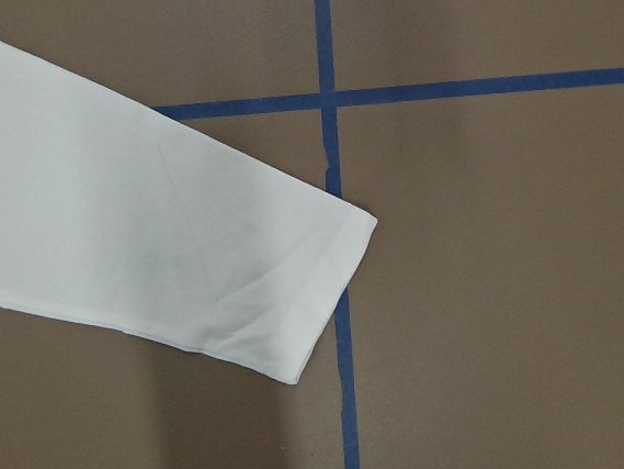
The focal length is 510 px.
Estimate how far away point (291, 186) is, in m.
0.332
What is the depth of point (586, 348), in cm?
32.8
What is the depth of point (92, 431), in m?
0.344
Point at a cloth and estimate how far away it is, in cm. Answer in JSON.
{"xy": [100, 213], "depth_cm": 34.0}
